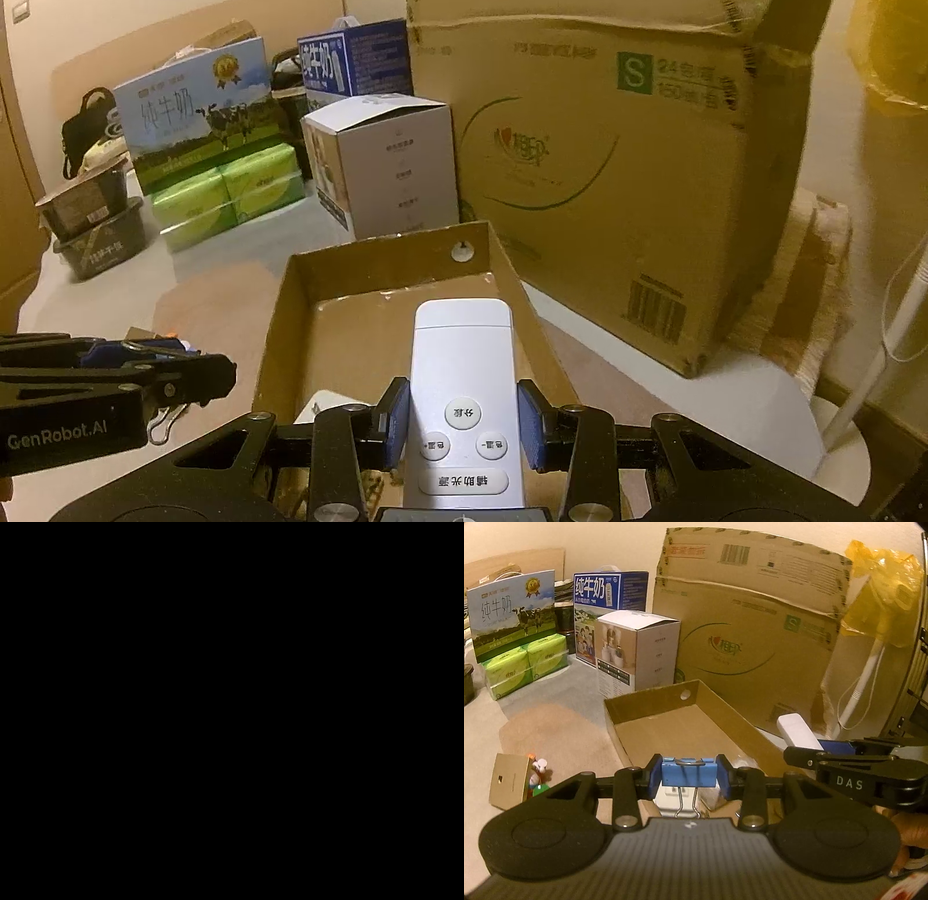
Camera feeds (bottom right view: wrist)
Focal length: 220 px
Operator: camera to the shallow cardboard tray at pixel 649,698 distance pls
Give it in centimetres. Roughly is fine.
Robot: ~42 centimetres.
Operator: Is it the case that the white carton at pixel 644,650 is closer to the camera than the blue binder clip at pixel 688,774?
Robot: Nope.
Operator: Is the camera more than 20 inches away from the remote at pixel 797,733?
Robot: Nope.
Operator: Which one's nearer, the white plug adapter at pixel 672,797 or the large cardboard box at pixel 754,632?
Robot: The white plug adapter.
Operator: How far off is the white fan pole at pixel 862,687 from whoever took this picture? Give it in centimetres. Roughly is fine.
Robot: ~65 centimetres.
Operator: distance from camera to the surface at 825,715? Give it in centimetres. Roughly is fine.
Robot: ~54 centimetres.
